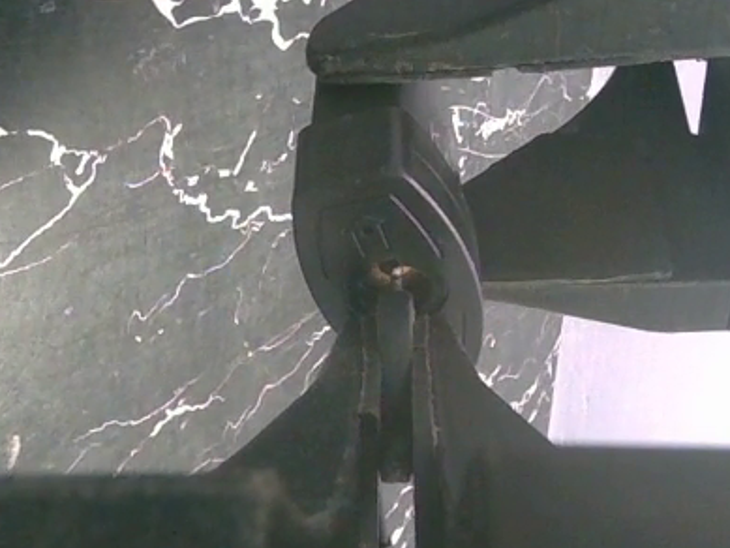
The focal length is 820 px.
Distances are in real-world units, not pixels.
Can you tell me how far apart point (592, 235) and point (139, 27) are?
12.6 centimetres

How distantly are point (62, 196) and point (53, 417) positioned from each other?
5.8 cm

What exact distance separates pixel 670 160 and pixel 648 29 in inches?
2.89

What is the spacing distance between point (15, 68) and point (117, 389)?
0.313ft

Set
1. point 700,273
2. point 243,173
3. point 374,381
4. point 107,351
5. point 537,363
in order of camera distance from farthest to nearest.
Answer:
point 537,363 → point 243,173 → point 107,351 → point 700,273 → point 374,381

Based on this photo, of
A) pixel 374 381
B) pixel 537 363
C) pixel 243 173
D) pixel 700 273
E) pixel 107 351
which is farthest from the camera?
pixel 537 363

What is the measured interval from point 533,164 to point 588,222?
2.2cm

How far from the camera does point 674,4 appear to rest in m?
0.122

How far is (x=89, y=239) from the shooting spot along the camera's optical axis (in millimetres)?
214

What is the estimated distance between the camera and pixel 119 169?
0.711 ft

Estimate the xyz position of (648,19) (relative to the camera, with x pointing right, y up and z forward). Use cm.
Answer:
(4.5, 4.1, 12.5)

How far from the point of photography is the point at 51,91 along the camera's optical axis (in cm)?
19.2

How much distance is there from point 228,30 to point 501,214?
107 millimetres

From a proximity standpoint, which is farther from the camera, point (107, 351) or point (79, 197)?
point (107, 351)

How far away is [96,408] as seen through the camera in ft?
0.756

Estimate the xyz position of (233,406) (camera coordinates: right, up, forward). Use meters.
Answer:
(-0.045, -0.046, 0.290)

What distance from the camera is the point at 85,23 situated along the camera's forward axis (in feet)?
0.642

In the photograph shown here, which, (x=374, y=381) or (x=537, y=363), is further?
(x=537, y=363)

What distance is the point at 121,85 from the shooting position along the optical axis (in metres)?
0.211

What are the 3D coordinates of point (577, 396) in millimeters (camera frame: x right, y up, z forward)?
(200, -115, 764)

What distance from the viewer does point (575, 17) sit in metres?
0.127

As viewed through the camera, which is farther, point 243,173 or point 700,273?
point 243,173

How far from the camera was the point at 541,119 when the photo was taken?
0.541m
